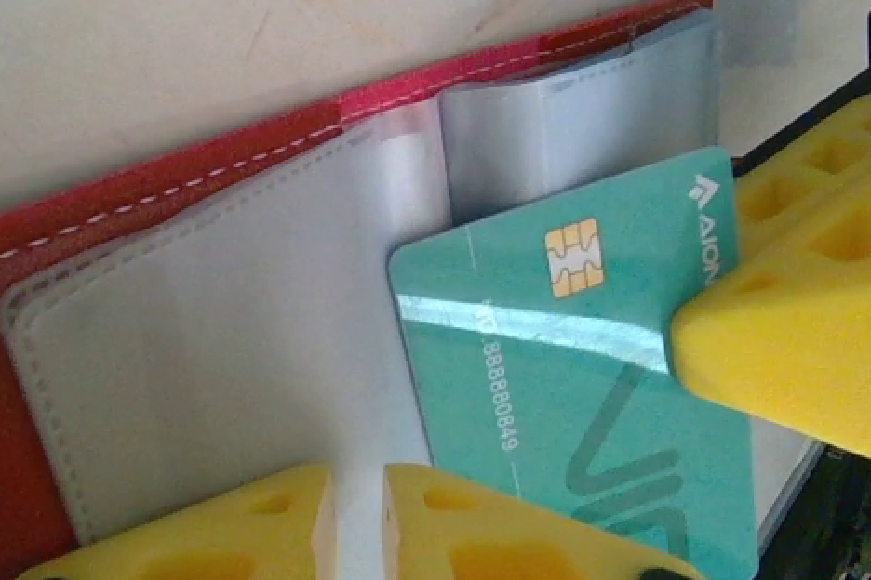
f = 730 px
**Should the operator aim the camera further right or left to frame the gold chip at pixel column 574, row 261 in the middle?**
Right.

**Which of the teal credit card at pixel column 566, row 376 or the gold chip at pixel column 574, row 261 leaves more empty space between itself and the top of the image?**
The teal credit card.

